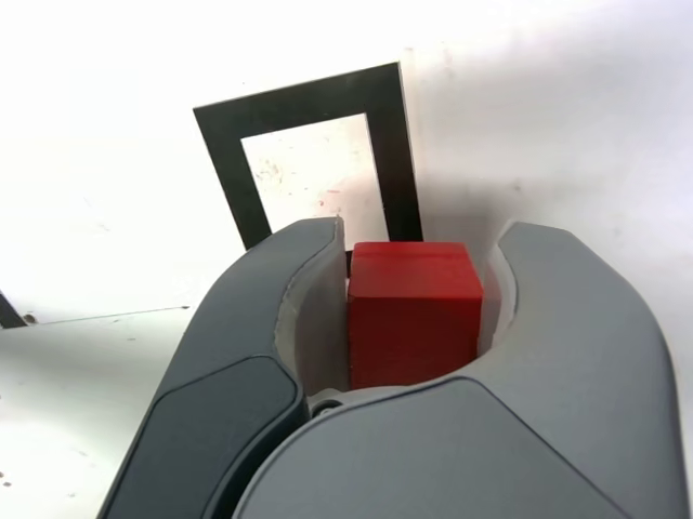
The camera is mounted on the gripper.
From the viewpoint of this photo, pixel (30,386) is 315 mm away.
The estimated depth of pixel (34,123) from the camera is 208 mm.
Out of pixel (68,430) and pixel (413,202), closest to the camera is pixel (413,202).
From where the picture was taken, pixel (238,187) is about 217 mm away.
